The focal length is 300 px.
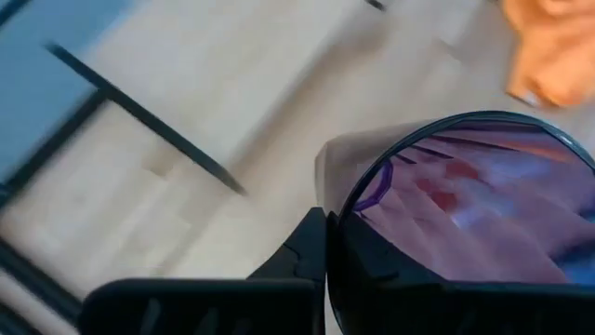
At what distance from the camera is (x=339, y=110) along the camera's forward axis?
48.1 centimetres

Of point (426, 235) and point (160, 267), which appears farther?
point (160, 267)

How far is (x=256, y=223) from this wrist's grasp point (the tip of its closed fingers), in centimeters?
34.3

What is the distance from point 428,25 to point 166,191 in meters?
0.514

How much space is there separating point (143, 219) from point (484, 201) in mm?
432

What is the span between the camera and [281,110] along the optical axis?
1.563 feet

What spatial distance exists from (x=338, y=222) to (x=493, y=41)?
1.952 ft

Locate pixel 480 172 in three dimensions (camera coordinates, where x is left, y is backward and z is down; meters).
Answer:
(-0.082, -0.136, 0.001)

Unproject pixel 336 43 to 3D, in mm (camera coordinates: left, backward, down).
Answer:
(-60, -506, -215)

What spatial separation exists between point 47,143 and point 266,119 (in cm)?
31.7

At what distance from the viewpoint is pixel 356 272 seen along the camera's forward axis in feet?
0.227

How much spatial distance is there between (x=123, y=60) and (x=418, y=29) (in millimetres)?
462

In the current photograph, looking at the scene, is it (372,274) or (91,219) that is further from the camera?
(91,219)

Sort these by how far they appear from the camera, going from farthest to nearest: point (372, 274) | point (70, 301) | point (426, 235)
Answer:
point (70, 301)
point (426, 235)
point (372, 274)

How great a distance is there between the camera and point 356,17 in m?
0.518

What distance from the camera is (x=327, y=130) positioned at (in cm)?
47.3

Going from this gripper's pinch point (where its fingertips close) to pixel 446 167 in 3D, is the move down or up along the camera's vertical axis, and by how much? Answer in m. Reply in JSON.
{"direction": "up", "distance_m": 0.020}

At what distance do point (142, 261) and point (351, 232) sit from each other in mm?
425

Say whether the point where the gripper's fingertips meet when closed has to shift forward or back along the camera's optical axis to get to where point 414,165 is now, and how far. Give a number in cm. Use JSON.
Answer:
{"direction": "forward", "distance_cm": 3.4}

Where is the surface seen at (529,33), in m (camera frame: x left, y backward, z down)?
(-0.396, -0.514, -0.236)

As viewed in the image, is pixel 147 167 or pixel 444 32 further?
pixel 444 32

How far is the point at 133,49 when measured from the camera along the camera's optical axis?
0.335 m

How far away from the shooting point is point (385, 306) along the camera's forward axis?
0.053 metres

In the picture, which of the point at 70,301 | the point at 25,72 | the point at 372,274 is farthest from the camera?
the point at 25,72

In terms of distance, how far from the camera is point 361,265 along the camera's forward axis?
0.066 metres

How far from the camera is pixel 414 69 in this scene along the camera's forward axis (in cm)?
50.4

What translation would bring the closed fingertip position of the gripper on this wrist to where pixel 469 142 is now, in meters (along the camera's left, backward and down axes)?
(-0.065, -0.023, -0.031)
